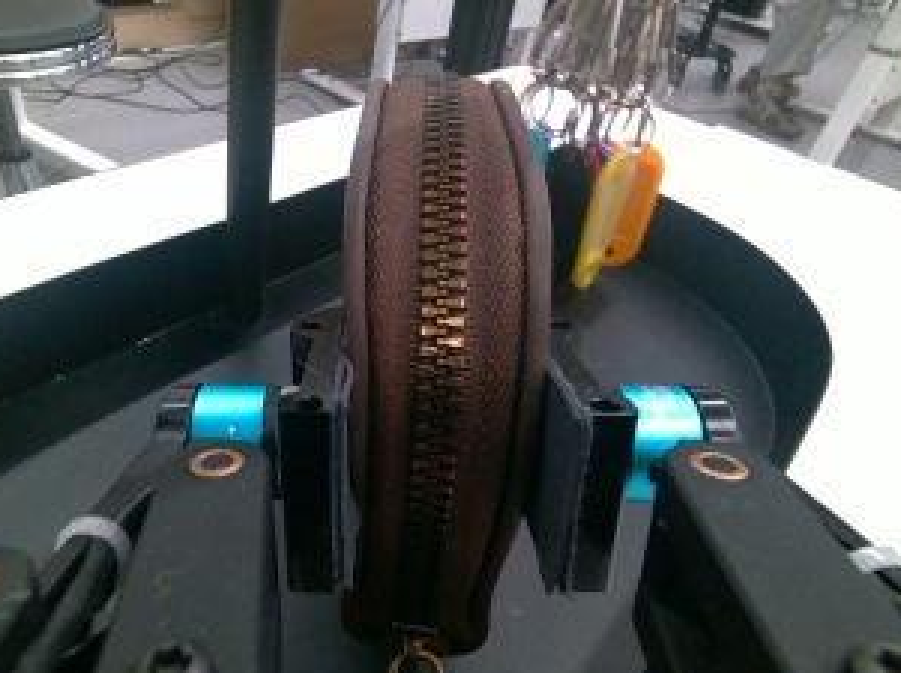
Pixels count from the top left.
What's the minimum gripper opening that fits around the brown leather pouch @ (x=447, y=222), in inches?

about 1.0 inches

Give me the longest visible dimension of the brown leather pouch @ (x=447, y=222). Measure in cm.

about 8.9 centimetres

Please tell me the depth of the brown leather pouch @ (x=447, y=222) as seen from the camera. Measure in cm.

about 8.7 centimetres

